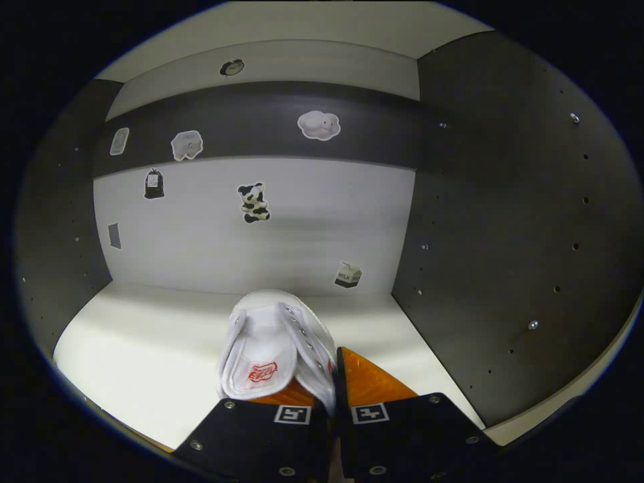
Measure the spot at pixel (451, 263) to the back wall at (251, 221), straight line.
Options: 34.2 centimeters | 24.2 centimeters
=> 24.2 centimeters
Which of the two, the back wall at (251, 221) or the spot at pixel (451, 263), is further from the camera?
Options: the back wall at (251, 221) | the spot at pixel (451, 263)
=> the back wall at (251, 221)
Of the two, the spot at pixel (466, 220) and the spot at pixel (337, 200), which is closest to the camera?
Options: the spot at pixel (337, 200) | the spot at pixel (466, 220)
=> the spot at pixel (466, 220)
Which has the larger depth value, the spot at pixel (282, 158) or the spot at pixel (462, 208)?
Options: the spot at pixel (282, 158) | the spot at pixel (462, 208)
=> the spot at pixel (282, 158)
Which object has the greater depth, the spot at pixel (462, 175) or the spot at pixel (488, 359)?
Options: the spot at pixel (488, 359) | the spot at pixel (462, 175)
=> the spot at pixel (462, 175)
